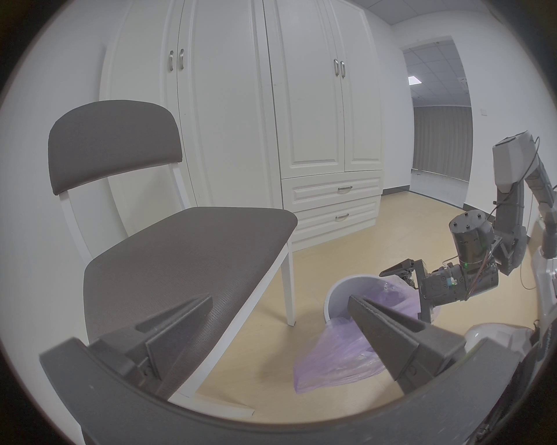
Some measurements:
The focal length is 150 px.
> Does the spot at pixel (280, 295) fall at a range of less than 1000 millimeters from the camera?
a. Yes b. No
a.
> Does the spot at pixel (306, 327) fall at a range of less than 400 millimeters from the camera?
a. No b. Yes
a.
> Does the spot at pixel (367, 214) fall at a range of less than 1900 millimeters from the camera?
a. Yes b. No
a.
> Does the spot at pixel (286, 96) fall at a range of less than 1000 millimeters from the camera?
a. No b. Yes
b.
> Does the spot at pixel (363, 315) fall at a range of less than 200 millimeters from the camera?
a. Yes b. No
a.
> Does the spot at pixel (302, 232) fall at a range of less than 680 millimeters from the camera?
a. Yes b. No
b.
